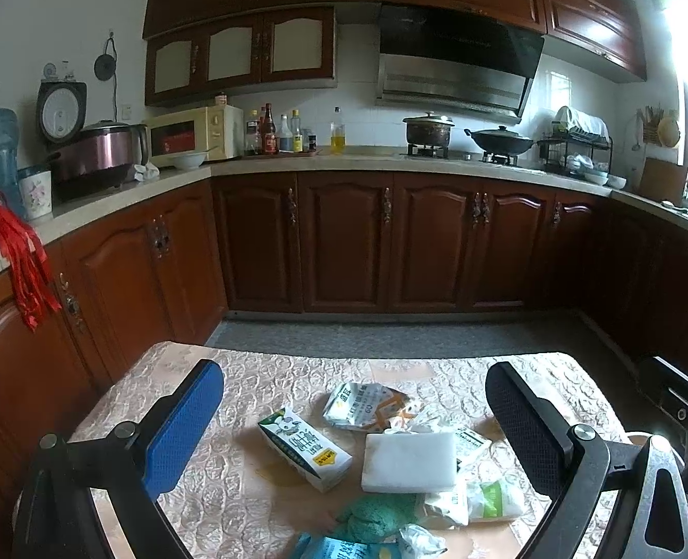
### Point (557, 156) is how far from the table at pixel (236, 504) in m? No need to be exact. Just the number. If it isn't there, say 'skip'.
2.2

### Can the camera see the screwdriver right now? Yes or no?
no

### Which one is closer to the lens, point (435, 544) or point (439, 206), in this image?
point (435, 544)

